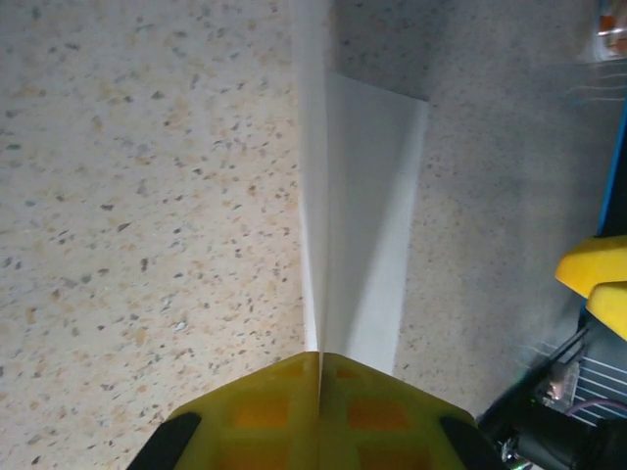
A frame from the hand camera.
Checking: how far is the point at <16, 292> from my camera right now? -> 10.2 centimetres
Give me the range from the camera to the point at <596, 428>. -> 38.1 centimetres
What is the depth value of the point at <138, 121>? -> 11.5 centimetres
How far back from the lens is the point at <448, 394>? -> 30.6 centimetres
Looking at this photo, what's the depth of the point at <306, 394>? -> 7.1 centimetres
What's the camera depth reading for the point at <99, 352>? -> 12.0 centimetres
